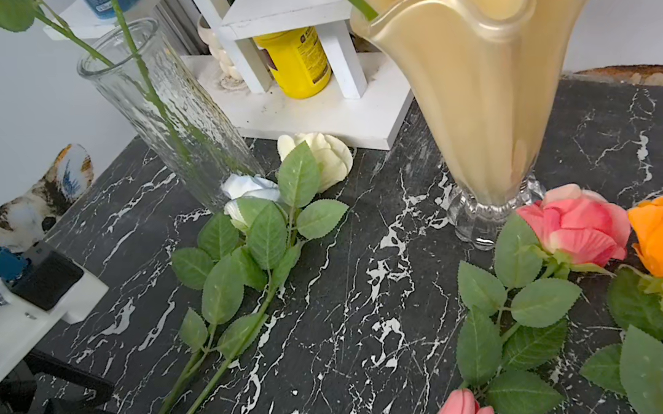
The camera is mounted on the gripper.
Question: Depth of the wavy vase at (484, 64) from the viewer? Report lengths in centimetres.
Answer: 20.1

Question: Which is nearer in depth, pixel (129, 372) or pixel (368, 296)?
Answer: pixel (368, 296)

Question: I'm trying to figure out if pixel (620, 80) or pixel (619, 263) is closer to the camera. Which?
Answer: pixel (619, 263)

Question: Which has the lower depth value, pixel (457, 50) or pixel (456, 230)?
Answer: pixel (457, 50)

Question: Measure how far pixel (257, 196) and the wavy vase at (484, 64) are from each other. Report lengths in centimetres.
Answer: 28.0

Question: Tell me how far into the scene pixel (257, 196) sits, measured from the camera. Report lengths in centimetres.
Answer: 43.0

